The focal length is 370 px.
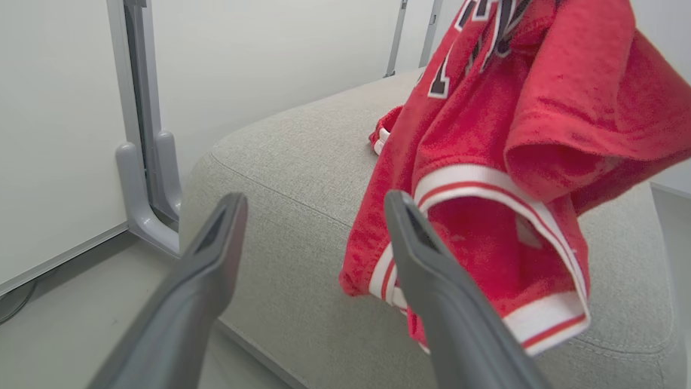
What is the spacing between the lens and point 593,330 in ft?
0.94

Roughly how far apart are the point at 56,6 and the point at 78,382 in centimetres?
53.4

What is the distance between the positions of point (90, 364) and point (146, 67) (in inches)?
19.16

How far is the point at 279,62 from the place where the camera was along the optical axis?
913mm

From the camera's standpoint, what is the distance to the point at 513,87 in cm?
19.7

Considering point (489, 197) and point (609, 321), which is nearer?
point (489, 197)

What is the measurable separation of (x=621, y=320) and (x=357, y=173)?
0.26 metres

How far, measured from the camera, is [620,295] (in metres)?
0.31

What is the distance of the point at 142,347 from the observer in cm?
6.2

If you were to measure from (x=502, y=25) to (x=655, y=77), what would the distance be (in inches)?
2.88

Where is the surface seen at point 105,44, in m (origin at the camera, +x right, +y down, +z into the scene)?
(-0.375, -0.234, 0.539)

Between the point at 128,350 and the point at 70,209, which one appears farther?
the point at 70,209

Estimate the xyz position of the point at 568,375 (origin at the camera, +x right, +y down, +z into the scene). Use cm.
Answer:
(16.4, 13.4, 28.0)

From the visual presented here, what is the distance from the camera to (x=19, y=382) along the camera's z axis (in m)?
0.50

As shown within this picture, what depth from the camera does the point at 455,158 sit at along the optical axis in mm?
191

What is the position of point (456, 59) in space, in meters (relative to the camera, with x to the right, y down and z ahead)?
(0.059, -0.071, 0.194)

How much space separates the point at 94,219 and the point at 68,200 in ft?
0.22

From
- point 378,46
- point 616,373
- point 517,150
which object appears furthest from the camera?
point 378,46

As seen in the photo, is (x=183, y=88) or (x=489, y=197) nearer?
(x=489, y=197)

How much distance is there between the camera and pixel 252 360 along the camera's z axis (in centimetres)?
58.8

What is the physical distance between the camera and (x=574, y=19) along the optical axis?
17.0 cm

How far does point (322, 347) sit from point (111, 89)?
52.4 cm

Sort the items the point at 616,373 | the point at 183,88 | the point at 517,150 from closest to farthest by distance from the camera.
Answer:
1. the point at 517,150
2. the point at 616,373
3. the point at 183,88
